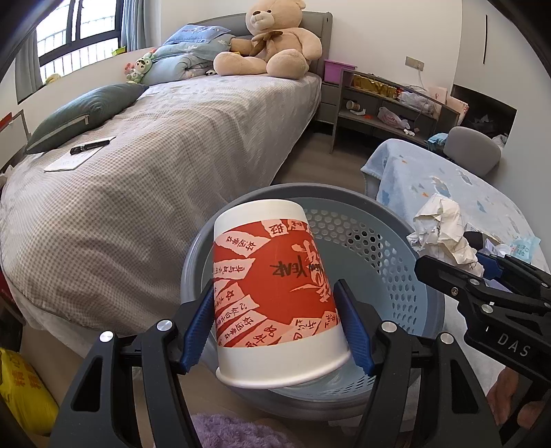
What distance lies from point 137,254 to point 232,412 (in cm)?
47.1

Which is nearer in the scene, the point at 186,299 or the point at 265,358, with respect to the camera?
the point at 265,358

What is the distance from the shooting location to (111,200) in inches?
9.22

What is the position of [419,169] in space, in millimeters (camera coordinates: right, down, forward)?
(335, -155, 399)

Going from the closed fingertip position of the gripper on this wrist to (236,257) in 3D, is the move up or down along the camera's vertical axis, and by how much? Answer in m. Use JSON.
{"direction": "up", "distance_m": 0.025}

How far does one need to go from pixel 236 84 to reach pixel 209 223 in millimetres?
707

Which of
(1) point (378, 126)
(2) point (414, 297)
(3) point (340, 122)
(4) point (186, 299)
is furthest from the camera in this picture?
(3) point (340, 122)

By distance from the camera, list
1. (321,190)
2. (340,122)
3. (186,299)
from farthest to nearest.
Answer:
(340,122) → (321,190) → (186,299)

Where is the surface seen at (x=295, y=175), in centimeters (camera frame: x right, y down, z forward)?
(10.0, -32.0, 110.9)

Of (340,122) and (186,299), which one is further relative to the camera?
(340,122)

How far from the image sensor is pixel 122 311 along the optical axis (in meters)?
0.264

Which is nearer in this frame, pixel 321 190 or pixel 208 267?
pixel 208 267

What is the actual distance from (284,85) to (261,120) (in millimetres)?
312

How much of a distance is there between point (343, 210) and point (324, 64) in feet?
5.061

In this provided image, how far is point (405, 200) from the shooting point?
31.2cm

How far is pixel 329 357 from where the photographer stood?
0.072m

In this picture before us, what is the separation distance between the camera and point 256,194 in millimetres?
253

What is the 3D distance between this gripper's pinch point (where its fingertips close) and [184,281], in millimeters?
86

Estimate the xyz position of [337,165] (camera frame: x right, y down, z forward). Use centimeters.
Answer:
(37.6, -42.9, 122.4)

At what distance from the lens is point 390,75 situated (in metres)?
1.211

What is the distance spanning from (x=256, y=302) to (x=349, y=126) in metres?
1.708

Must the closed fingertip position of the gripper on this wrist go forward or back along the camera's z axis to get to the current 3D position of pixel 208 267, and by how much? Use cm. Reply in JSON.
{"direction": "forward", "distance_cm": 8.0}

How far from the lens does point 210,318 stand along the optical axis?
0.311 ft

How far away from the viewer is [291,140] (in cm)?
98.6

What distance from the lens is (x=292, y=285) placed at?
0.082 m

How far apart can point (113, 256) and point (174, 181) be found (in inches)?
6.66

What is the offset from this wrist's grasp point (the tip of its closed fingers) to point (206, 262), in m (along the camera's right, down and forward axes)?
(-0.071, -0.008, 0.074)
